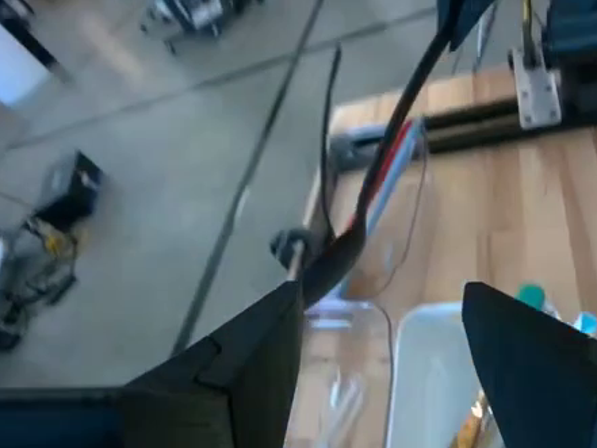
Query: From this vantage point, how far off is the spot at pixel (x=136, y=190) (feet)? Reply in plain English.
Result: It's roughly 9.9 ft from the lens.
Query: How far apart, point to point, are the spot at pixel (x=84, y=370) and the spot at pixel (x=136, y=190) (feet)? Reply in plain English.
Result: Straight line: 4.2 ft.
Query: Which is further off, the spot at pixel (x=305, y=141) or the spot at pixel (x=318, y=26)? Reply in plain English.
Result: The spot at pixel (x=318, y=26) is deeper.
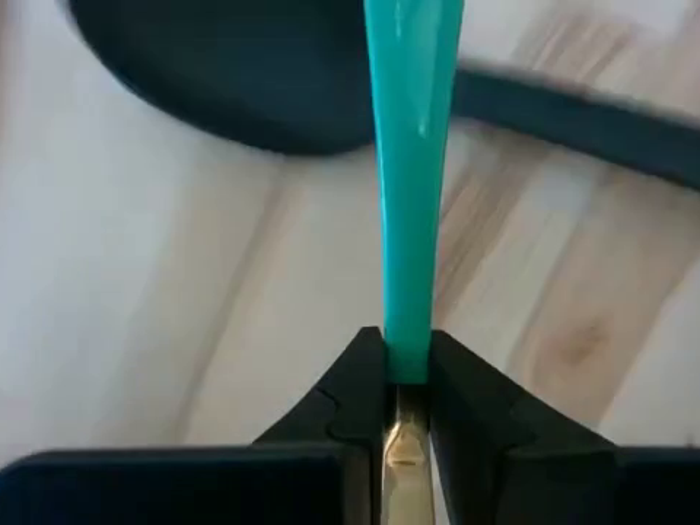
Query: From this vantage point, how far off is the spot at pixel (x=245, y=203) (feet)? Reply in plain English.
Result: It's roughly 0.6 ft from the lens.
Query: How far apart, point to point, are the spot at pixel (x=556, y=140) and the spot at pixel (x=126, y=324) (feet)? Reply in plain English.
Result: Straight line: 0.5 ft.
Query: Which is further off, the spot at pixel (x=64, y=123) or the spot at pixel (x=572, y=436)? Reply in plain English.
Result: The spot at pixel (x=64, y=123) is deeper.
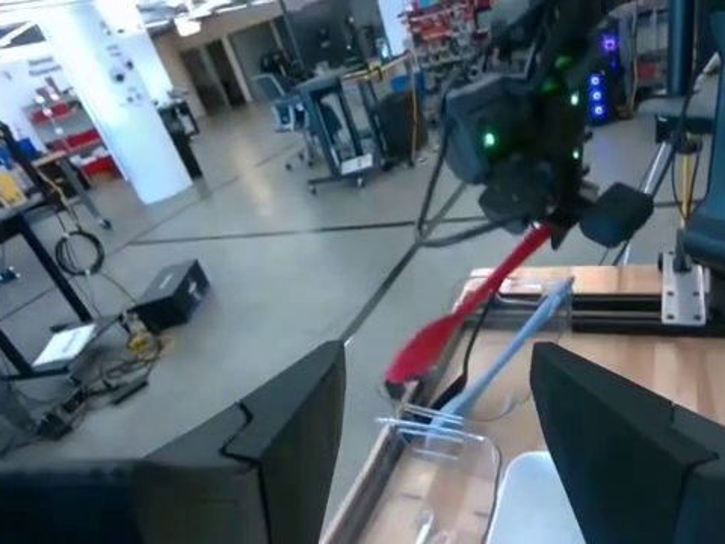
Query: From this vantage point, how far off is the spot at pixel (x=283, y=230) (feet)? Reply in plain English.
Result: It's roughly 13.7 ft from the lens.
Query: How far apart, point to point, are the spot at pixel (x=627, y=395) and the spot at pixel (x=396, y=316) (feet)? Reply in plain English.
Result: Straight line: 8.1 ft.
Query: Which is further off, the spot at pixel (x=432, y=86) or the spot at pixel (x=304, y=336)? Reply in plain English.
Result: The spot at pixel (x=432, y=86) is deeper.
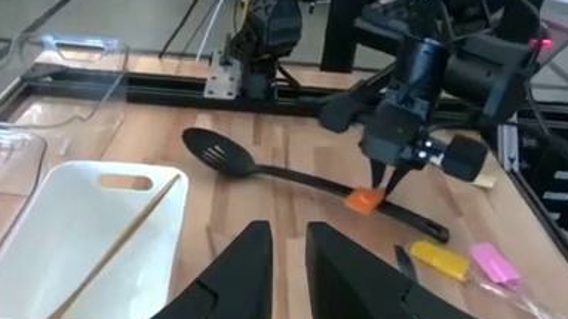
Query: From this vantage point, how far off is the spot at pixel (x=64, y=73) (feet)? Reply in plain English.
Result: It's roughly 2.5 ft from the lens.
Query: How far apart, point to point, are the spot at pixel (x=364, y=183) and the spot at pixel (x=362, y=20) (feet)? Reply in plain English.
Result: Straight line: 1.6 ft.
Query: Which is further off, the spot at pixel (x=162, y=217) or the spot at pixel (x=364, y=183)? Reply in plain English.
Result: The spot at pixel (x=364, y=183) is deeper.
